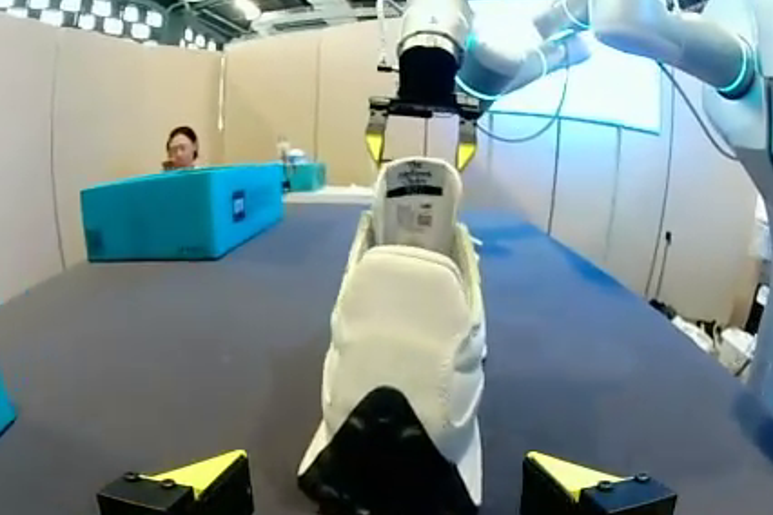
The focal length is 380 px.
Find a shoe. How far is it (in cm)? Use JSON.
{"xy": [389, 463], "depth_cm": 14.1}
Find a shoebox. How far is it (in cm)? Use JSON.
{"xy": [196, 213], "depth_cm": 52.4}
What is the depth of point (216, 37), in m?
3.609
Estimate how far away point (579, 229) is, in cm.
214.0
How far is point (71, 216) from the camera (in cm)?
162.3
